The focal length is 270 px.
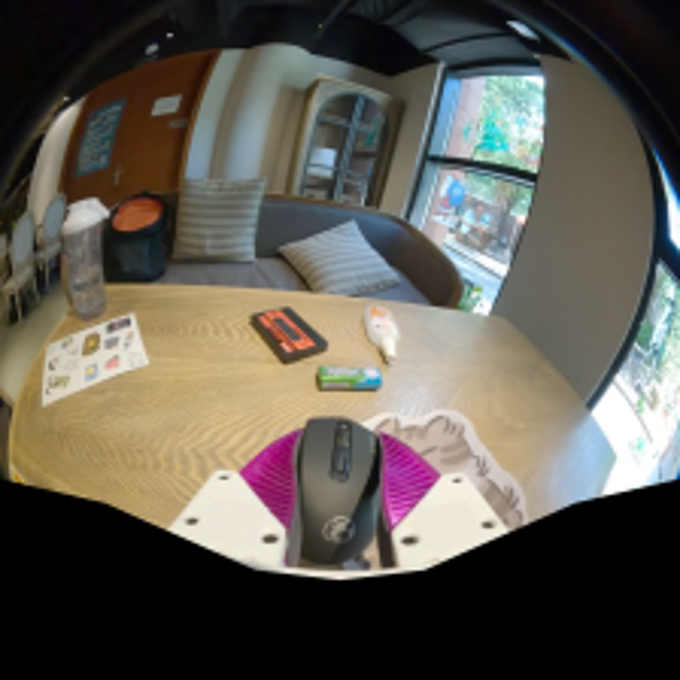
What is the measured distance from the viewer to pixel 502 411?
0.38 metres

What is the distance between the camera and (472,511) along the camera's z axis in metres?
0.07

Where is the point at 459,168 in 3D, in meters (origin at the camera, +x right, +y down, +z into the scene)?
(0.835, -1.192, 1.429)

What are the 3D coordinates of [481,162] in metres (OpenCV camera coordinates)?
(0.883, -1.108, 1.203)

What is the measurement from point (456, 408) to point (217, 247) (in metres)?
1.19

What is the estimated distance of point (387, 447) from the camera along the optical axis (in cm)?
12.9

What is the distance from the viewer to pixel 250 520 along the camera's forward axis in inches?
2.84

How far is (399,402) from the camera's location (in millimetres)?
360

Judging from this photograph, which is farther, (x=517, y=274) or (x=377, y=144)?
(x=377, y=144)

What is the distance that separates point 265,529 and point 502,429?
404mm

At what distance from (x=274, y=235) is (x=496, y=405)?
1235mm

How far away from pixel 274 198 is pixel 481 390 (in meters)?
1.25

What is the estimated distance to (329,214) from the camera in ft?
4.27

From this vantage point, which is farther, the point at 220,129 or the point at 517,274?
the point at 220,129

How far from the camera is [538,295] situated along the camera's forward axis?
3.075 ft

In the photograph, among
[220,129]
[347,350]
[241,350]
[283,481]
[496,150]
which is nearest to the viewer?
[283,481]

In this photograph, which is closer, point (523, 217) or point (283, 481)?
point (283, 481)

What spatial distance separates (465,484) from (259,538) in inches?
3.30

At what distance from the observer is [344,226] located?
1.33 meters

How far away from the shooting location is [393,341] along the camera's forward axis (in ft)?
1.47

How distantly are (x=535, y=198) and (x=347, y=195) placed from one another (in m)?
1.79

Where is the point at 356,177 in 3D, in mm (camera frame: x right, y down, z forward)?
(152, -1513, 2161)

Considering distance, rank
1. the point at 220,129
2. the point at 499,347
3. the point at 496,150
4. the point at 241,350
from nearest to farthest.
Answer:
1. the point at 241,350
2. the point at 499,347
3. the point at 496,150
4. the point at 220,129
